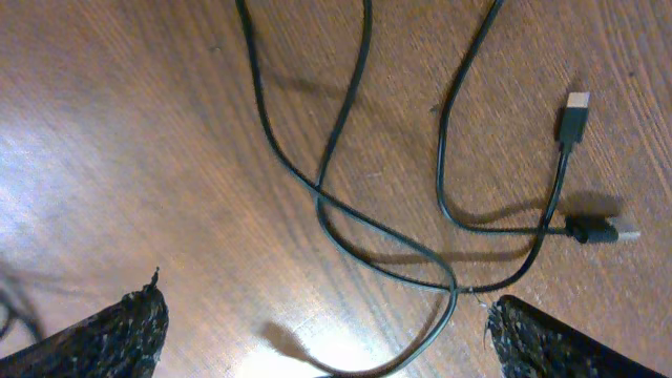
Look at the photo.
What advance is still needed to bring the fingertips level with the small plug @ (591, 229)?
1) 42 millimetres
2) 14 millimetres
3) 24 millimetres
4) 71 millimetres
4
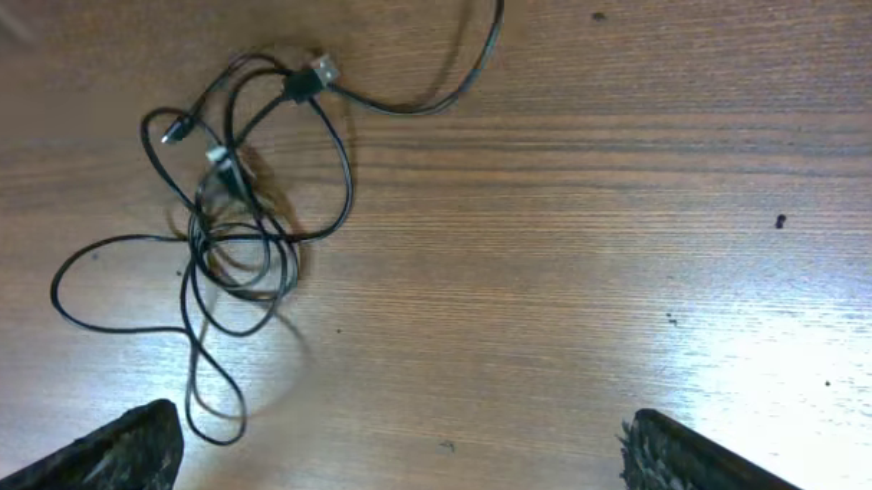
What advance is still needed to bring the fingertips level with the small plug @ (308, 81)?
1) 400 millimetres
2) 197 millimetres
2
